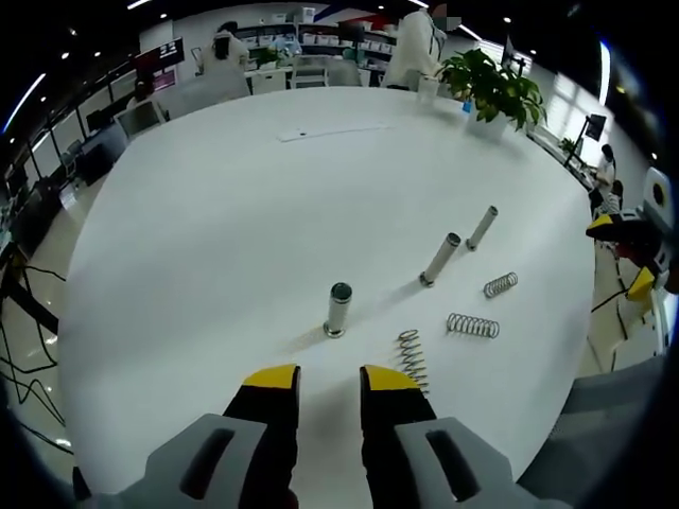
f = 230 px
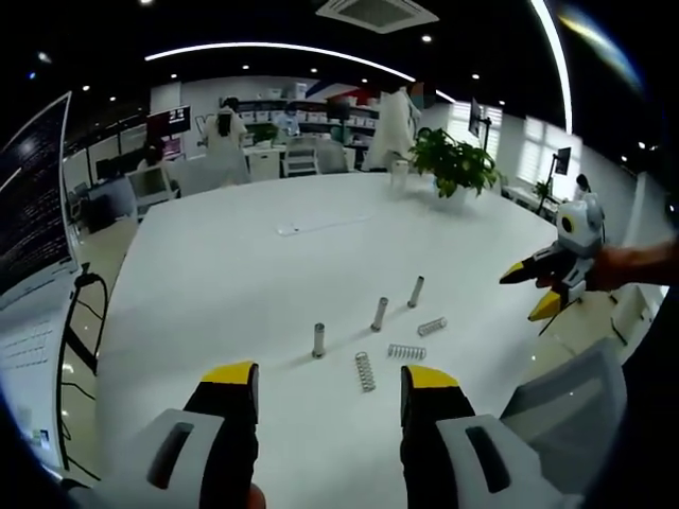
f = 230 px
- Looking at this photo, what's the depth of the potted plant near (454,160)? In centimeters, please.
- about 68.3 centimeters
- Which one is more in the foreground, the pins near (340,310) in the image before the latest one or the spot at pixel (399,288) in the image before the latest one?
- the pins near (340,310) in the image before the latest one
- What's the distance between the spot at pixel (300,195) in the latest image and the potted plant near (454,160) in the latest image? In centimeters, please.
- about 61.1 centimeters
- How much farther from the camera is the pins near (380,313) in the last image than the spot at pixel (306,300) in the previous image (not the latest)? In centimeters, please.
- 12.0 centimeters
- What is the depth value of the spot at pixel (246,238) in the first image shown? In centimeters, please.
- about 21.5 centimeters
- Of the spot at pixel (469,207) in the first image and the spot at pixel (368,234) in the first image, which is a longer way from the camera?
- the spot at pixel (469,207) in the first image
